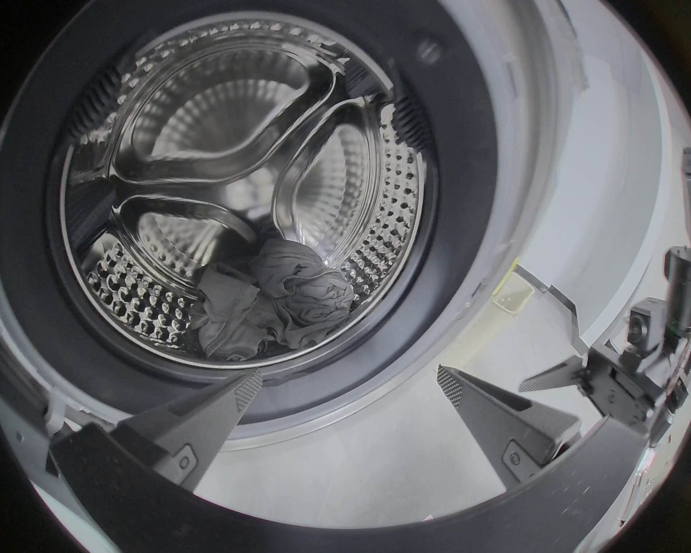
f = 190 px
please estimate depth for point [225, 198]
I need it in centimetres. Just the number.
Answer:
24.8
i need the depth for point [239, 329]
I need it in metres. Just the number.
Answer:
0.208
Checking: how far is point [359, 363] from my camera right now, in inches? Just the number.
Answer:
8.2
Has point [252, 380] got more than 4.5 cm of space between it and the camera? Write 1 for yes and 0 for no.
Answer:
1
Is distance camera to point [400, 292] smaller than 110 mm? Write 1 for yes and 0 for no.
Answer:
0
